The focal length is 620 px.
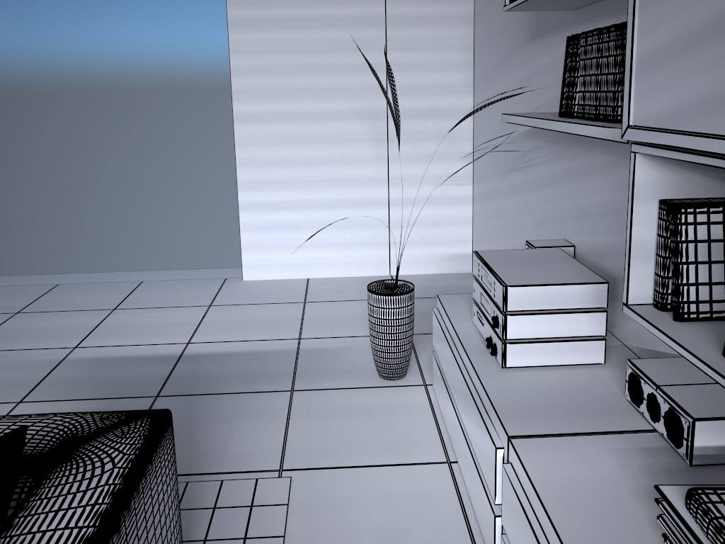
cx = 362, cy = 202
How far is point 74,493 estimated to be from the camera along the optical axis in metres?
1.23

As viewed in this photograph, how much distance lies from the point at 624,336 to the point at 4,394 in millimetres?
2660

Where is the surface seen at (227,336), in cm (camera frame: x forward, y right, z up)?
(347, -75, -74)

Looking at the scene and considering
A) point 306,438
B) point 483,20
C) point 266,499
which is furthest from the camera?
point 483,20

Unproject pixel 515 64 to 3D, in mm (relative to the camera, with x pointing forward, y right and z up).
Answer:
(3331, 814, 739)

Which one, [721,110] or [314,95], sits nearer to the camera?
[721,110]

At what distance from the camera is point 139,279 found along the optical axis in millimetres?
4607

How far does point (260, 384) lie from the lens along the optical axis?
114 inches

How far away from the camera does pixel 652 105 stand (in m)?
1.31

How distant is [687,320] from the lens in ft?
4.50

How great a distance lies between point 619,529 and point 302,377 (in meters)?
1.89

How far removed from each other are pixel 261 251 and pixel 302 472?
239 cm

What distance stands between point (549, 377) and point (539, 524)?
0.62 m

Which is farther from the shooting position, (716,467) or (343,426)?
(343,426)

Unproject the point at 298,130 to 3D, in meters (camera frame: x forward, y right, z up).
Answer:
(4.33, -0.44, 0.50)

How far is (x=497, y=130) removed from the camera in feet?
12.3

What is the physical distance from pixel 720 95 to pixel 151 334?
318cm

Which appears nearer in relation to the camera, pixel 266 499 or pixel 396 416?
pixel 266 499

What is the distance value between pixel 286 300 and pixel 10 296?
1.93 meters

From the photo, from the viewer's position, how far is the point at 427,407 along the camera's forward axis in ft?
8.66

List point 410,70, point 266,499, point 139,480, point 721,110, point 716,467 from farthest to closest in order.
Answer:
point 410,70
point 266,499
point 716,467
point 139,480
point 721,110

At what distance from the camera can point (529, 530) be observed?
1.34m

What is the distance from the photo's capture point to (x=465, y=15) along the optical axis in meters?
4.25
